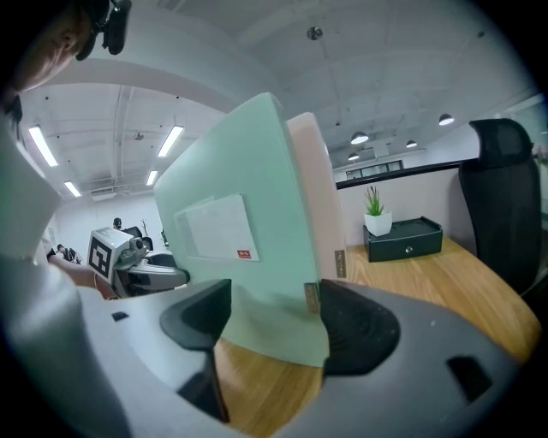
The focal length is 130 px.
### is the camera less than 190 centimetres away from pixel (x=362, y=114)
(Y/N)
N

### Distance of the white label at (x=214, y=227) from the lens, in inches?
Approx. 4.2 inches

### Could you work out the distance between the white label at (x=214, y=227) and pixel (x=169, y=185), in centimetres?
Approx. 8.0 centimetres

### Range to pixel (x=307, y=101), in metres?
Approx. 2.637 metres

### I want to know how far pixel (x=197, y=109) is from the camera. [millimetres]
Approx. 2270 millimetres

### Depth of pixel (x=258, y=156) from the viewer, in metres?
Approx. 0.082 metres

